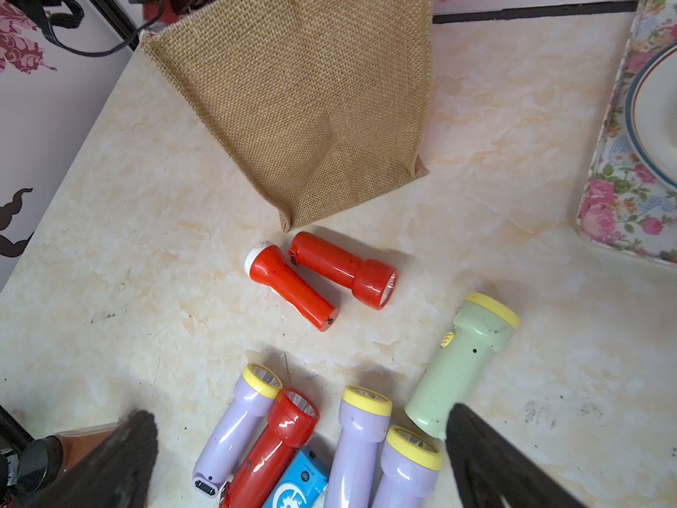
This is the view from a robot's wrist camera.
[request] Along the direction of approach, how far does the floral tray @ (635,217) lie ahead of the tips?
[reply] about 203 millimeters
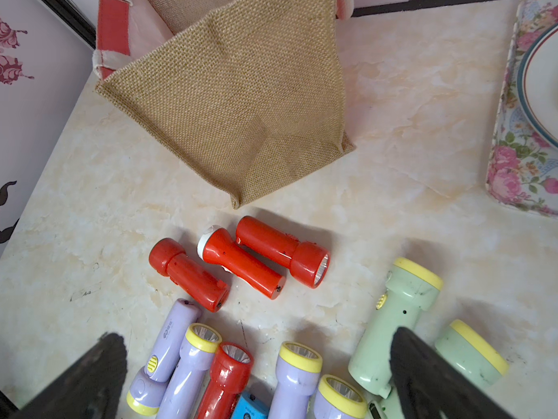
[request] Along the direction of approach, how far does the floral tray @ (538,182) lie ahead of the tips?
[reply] about 199 millimeters
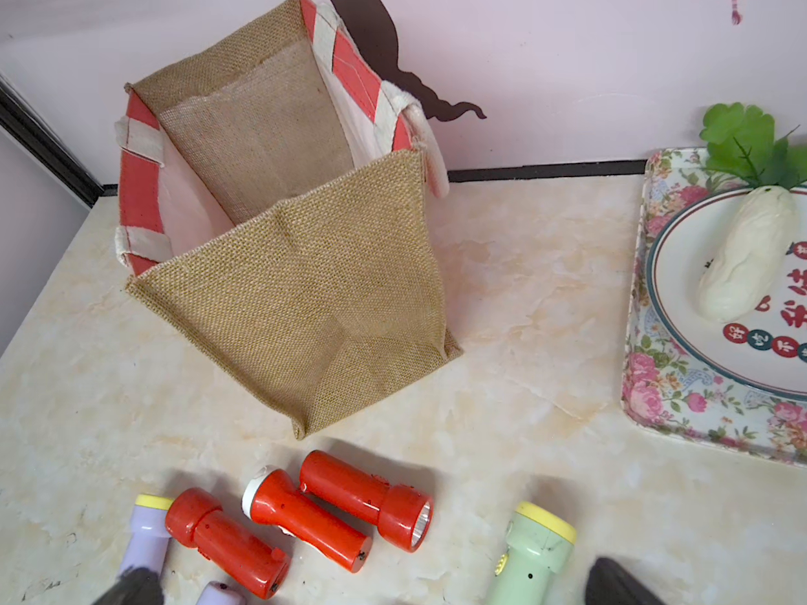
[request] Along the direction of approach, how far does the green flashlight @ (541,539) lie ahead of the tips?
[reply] about 162 millimeters
